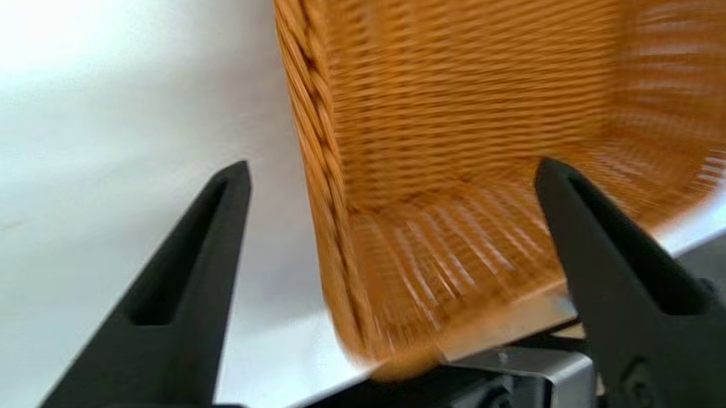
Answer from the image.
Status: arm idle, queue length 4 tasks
### From the camera, how far is the basket at [475, 73] in millimeters? Number only.
290

### Please report the distance between the lens and the surface at [342, 133]. (Unit: millimeters) Number only.
265

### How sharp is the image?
Somewhat blurry

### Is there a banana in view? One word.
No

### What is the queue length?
The queue length is 4 tasks.

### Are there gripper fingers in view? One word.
Yes

### How far from the camera would you say the surface at [724, 64] is in millimeters? Number only.
295

### the surface at [117, 55] vs the surface at [666, 202], which is further away
surface at [666, 202]

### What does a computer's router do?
Forwards data between networks

